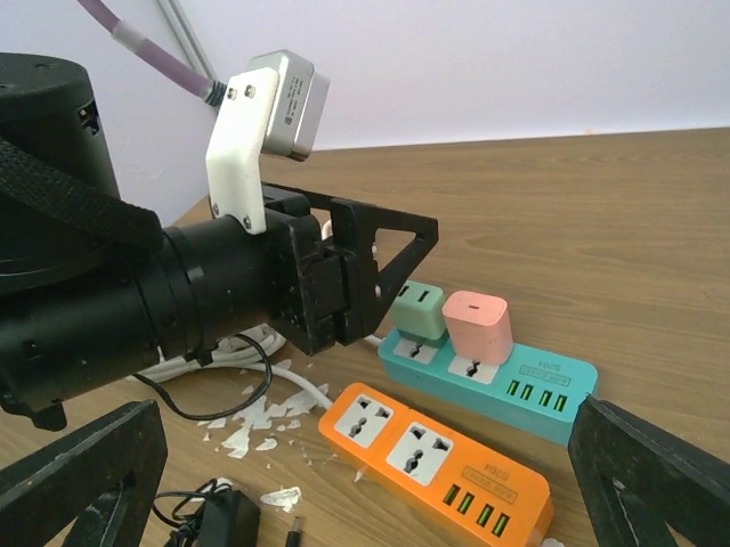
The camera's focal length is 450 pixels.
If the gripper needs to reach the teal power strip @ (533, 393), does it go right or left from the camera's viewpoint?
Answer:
right
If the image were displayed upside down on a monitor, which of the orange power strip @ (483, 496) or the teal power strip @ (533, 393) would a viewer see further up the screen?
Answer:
the orange power strip
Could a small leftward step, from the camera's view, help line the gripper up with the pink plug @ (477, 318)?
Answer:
no
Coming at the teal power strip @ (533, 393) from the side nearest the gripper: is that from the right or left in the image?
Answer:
left
